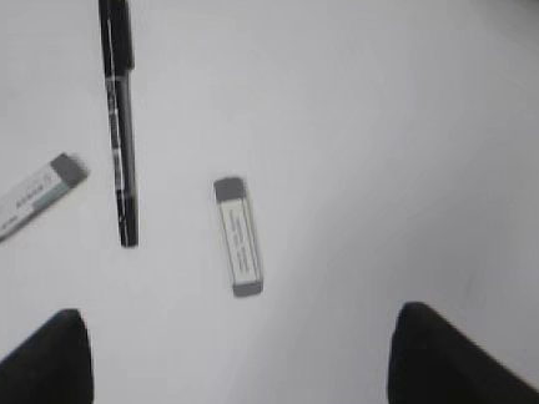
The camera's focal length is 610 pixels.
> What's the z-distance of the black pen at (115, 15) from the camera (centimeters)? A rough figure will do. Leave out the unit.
31
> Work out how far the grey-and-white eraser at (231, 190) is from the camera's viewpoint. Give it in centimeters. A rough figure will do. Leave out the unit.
31
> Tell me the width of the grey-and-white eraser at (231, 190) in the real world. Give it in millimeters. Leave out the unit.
16
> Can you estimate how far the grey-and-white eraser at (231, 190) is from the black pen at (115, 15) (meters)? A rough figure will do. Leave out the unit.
0.11
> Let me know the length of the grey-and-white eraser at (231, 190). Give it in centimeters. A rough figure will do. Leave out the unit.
6
